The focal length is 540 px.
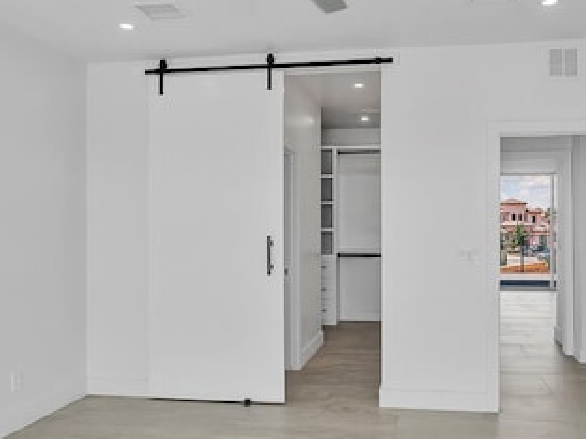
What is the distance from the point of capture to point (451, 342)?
3884 mm

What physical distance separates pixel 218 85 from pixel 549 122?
2.48m

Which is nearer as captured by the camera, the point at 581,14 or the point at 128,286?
the point at 581,14

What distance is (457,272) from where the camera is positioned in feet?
12.7

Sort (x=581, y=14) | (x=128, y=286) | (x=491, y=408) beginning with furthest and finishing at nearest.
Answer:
(x=128, y=286) → (x=491, y=408) → (x=581, y=14)

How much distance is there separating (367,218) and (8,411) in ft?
15.1

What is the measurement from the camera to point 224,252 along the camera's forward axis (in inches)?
169

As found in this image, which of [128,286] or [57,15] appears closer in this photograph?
[57,15]

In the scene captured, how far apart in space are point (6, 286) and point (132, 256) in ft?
3.10

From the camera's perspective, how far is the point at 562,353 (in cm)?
539

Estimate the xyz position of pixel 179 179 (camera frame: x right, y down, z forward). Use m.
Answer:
(-0.86, -0.32, 4.36)

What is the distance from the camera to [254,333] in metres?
4.23

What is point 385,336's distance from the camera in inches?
158

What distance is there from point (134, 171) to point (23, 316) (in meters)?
1.31

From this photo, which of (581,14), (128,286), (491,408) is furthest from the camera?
(128,286)

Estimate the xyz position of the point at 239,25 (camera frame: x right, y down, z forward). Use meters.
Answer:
(-0.33, -1.28, 3.61)

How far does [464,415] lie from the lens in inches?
148

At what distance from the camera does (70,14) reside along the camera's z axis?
11.5ft

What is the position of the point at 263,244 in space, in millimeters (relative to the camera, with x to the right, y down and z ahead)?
(-200, 189, 4199)

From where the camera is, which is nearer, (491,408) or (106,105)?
(491,408)

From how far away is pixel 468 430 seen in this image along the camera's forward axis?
137 inches

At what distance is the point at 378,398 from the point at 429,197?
160 cm

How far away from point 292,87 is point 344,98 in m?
0.91
